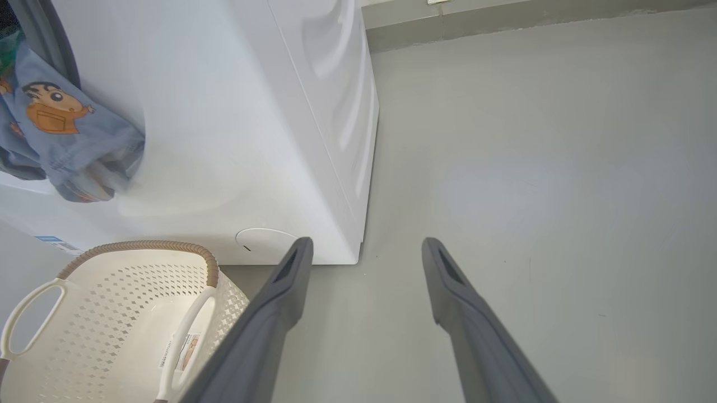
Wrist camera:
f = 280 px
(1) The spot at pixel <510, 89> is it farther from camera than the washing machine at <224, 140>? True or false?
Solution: true
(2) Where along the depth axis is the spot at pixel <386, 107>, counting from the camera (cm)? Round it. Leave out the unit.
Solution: 66
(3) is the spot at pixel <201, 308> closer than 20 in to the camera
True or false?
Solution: true
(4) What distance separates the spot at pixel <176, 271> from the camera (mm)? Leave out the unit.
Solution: 403
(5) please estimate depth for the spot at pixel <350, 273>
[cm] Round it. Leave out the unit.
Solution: 42
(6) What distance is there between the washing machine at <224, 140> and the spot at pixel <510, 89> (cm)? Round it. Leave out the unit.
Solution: 60
